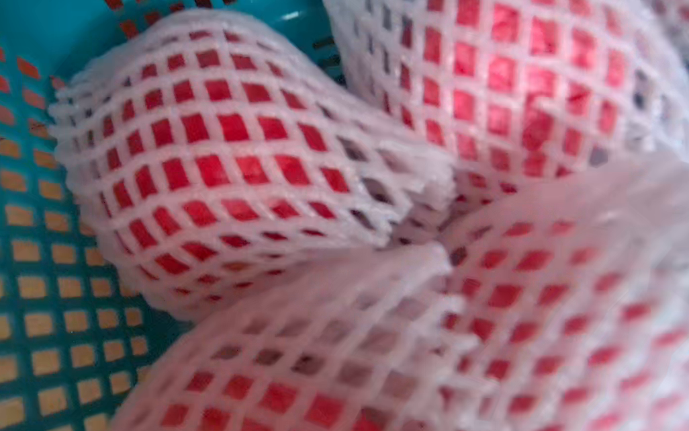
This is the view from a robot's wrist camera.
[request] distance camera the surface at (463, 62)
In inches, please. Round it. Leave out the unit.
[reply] 5
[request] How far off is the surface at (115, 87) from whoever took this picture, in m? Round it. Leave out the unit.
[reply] 0.14
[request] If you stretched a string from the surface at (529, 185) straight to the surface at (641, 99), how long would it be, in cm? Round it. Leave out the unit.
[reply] 3
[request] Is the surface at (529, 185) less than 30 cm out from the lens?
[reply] yes
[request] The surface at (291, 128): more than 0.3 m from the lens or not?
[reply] no
